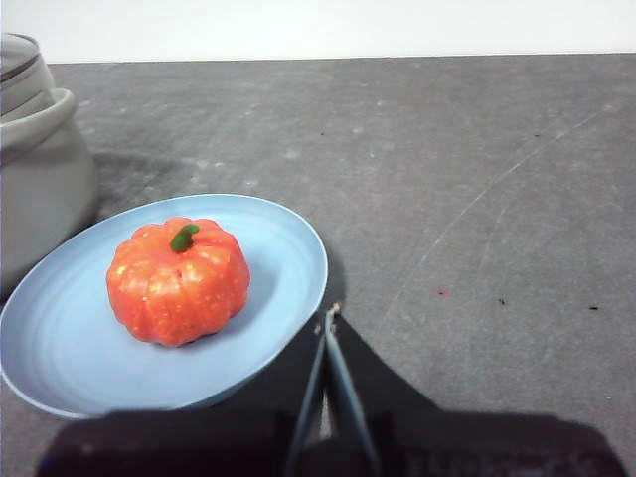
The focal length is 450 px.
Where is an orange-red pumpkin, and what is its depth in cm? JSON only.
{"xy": [178, 280], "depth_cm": 24.1}
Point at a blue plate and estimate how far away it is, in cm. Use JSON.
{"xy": [60, 337], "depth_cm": 27.9}
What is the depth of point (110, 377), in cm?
25.6
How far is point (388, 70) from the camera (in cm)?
66.2
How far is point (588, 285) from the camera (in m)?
0.289
